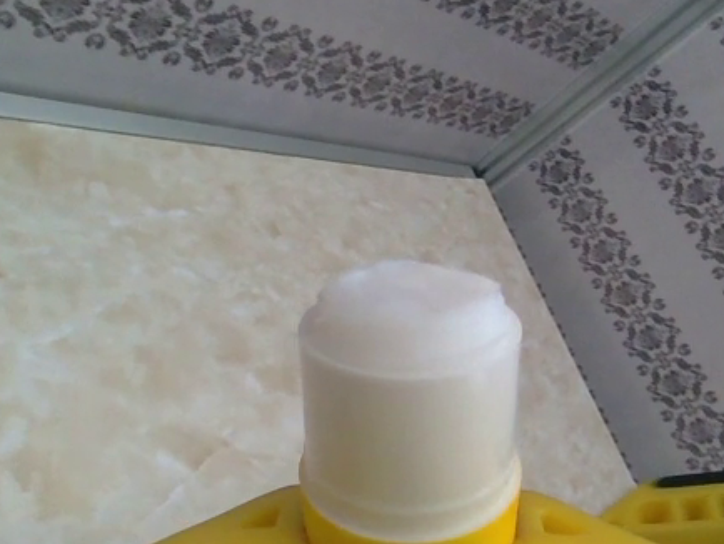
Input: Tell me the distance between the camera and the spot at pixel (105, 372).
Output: From where the picture was taken, the spot at pixel (105, 372) is about 41.0 cm away.
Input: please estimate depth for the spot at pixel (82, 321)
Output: Along the camera's viewing axis, the spot at pixel (82, 321) is 41.8 cm out.
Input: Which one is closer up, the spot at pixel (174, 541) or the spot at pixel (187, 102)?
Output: Comparing the spot at pixel (174, 541) and the spot at pixel (187, 102), the smaller distance from the camera belongs to the spot at pixel (174, 541).
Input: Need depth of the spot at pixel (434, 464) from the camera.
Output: As far as I can tell, the spot at pixel (434, 464) is 6.5 cm from the camera.
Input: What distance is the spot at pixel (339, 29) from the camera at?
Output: From the viewpoint of this photo, the spot at pixel (339, 29) is 57.2 cm away.
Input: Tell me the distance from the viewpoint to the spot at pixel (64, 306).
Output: As far as I can tell, the spot at pixel (64, 306) is 41.7 cm from the camera.
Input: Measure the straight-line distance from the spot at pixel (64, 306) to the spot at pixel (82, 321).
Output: The spot at pixel (82, 321) lies at a distance from the spot at pixel (64, 306) of about 1.4 cm.
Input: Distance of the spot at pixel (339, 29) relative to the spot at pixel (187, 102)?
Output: As the crow flies, the spot at pixel (187, 102) to the spot at pixel (339, 29) is 14.5 cm.
